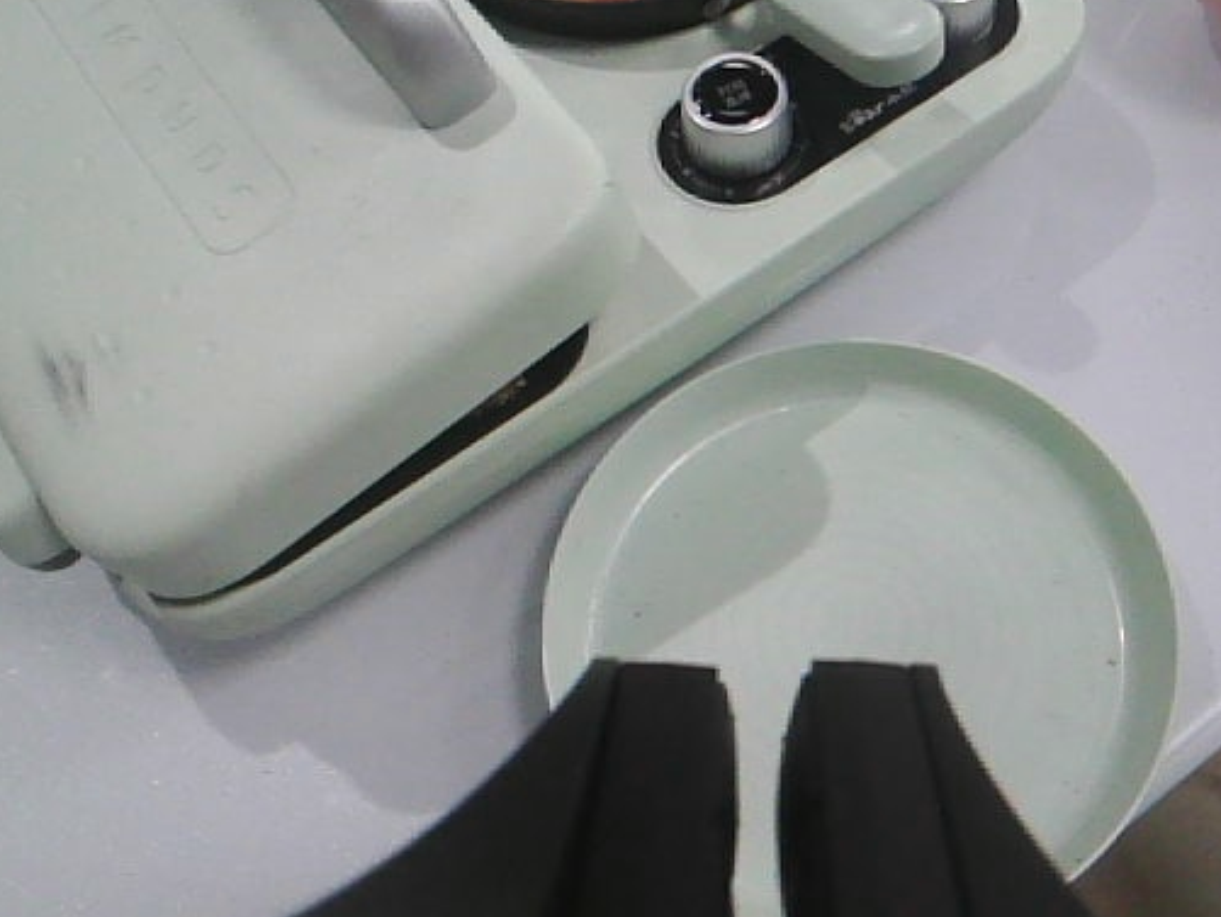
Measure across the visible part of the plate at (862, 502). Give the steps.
Physical span ≈ 18.4 cm
Opposite edges: (549, 686), (1162, 567)
Span in the image = sqrt((1162 - 549)^2 + (686 - 567)^2) = 624 px
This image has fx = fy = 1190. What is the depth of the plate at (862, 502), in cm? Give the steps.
Distance from the camera = focal length * physical span / span in the image = 1190 * 18.4 / 624 = 35.1 cm
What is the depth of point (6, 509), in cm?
29.8
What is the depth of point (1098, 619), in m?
0.361
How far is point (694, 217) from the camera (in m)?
0.365
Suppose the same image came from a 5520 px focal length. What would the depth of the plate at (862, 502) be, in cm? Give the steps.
Distance from the camera = focal length * physical span / span in the image = 5520 * 18.4 / 624 = 162.8 cm
